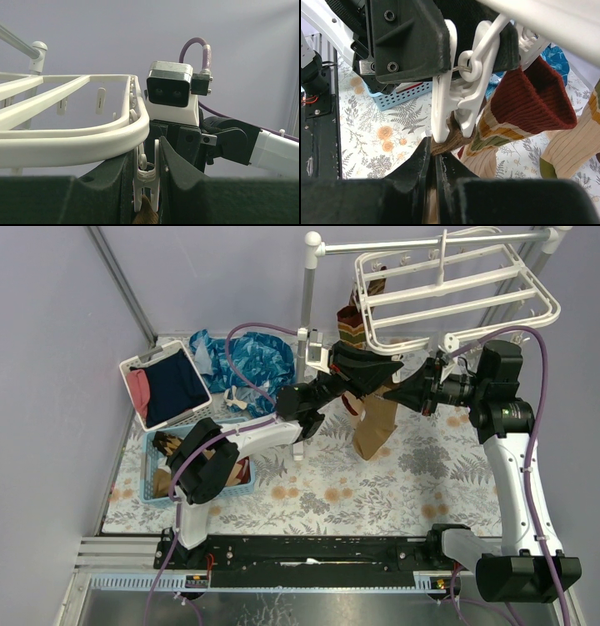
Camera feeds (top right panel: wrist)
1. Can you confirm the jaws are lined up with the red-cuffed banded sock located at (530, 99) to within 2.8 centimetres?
no
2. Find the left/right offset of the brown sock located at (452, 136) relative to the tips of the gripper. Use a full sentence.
For the fingers to line up with the brown sock located at (452, 136), the hand should shift 0.9 centimetres to the right.
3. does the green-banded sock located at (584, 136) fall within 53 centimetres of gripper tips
yes
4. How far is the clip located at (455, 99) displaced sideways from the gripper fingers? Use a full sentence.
Lining my fingers up with the clip located at (455, 99) takes a sideways move of 0.9 centimetres to the right.
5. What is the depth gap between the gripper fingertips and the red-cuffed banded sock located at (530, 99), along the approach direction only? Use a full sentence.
The forward offset of the red-cuffed banded sock located at (530, 99) from the gripper's fingertips along the approach axis is 1.6 centimetres.
